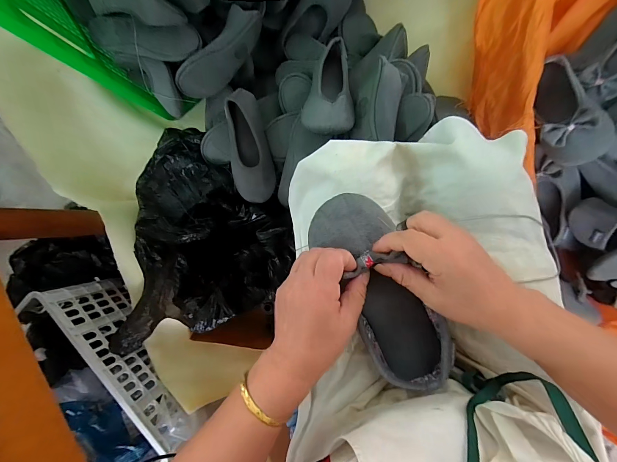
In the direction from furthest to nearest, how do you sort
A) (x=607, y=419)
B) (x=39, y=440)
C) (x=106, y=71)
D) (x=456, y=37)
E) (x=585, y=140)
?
(x=456, y=37) → (x=106, y=71) → (x=585, y=140) → (x=39, y=440) → (x=607, y=419)

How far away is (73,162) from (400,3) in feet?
3.247

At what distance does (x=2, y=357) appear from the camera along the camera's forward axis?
37.1 centimetres

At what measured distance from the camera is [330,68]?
22.48 inches

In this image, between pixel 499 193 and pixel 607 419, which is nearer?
pixel 607 419

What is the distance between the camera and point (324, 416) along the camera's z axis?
348 millimetres

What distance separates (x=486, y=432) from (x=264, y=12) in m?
0.883

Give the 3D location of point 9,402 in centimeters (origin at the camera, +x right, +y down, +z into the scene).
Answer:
(-36.9, 21.1, 34.8)

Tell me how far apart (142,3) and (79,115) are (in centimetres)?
48.9

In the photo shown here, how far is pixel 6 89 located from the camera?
999 mm

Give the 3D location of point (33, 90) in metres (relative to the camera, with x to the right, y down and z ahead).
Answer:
(-1.051, -0.537, 1.072)

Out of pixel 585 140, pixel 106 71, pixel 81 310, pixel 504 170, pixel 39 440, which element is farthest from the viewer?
pixel 81 310

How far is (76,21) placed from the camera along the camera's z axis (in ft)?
2.144

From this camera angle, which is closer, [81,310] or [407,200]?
[407,200]

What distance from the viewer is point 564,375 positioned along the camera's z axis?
0.250m

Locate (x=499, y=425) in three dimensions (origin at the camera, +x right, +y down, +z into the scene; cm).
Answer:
(15.4, 15.7, 24.1)

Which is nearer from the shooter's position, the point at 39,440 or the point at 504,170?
the point at 504,170

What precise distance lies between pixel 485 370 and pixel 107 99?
1.132m

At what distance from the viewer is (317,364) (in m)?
0.260

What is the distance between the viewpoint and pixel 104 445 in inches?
23.54

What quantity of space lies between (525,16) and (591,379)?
26.48 inches

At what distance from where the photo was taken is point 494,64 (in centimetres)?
62.9

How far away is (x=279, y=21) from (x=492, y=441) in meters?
0.886
